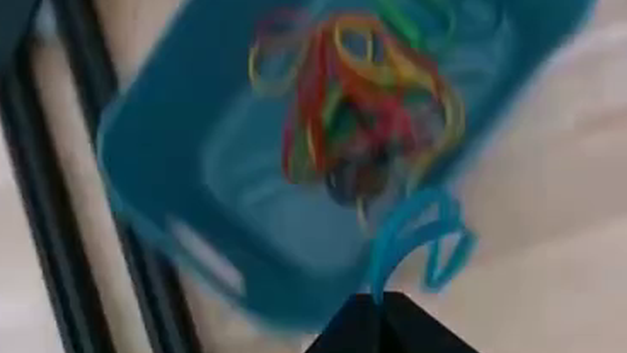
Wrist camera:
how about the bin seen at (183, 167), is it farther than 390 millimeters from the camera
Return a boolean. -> False
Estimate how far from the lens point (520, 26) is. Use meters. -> 0.29 meters.
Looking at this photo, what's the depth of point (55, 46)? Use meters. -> 0.35 meters.
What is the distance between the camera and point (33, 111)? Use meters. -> 0.34 meters.
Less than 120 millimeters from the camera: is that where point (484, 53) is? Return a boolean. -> False
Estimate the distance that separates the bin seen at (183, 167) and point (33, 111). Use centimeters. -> 11 centimeters.
